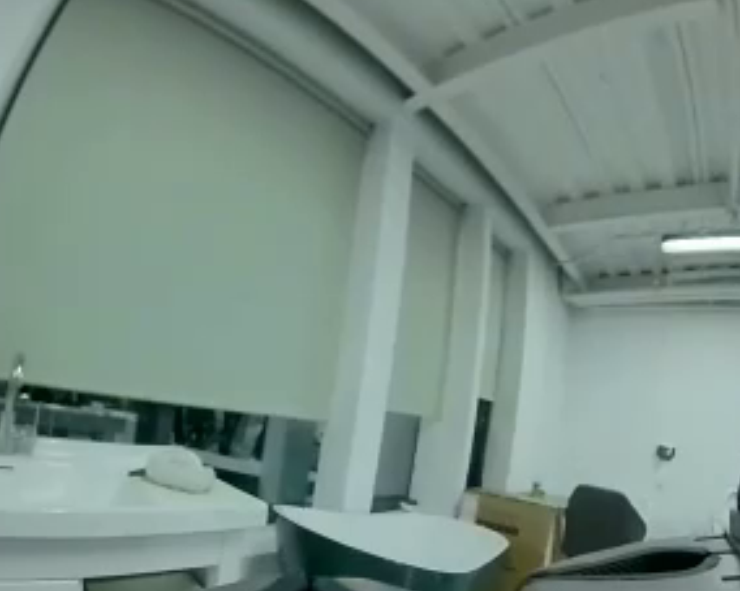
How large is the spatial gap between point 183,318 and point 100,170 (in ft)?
1.956

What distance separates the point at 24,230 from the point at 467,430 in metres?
2.630

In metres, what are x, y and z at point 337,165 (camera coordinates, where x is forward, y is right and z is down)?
(2.057, -0.156, -0.677)

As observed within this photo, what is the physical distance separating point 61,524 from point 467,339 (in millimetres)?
2623

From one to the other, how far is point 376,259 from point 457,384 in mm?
1218

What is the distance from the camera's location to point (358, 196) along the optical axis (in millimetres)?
2161

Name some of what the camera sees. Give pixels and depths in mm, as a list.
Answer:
- tap (16,407): 696 mm

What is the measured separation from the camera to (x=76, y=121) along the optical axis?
1101mm

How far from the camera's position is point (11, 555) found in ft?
1.228

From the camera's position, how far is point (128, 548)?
528 mm

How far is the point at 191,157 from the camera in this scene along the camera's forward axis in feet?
4.672

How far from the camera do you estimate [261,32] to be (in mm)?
1664

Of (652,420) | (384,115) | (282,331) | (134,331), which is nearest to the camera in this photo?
(134,331)

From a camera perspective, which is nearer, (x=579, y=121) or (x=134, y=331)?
(x=134, y=331)

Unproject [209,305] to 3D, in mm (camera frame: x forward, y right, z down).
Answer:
(1413, -599, 24)

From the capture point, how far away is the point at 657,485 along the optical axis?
3.585m

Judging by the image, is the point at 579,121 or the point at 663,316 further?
the point at 663,316

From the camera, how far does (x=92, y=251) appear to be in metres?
1.102
